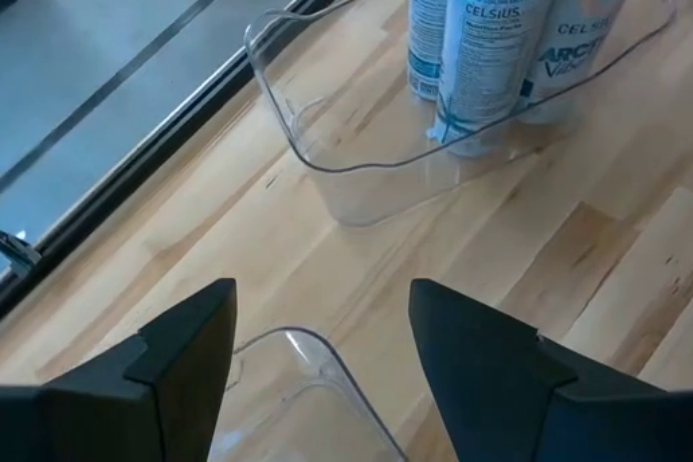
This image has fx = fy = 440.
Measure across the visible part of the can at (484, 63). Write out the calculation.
True size ≈ 5.5 cm
Opposite edges: (441, 58), (527, 69)
Size in pixels = sqrt((527 - 441)^2 + (69 - 58)^2) = 87 px
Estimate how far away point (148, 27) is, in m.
2.021
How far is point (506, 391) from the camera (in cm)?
6.8
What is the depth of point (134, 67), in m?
1.923
